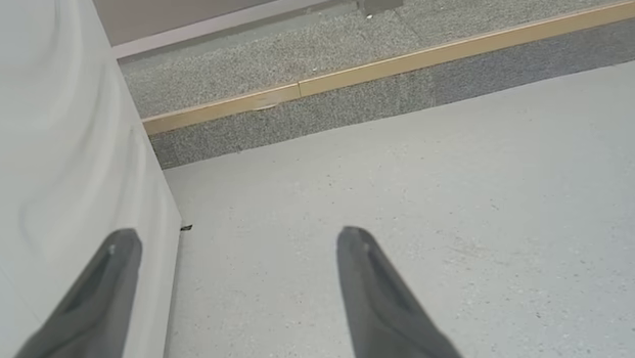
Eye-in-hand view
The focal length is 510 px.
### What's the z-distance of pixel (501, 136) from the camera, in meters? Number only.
0.878

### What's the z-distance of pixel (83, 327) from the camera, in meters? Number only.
0.078

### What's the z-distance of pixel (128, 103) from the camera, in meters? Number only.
0.618

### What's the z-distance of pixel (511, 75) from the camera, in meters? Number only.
0.962

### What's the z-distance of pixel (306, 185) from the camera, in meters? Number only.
0.841

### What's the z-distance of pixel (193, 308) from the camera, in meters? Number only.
0.657

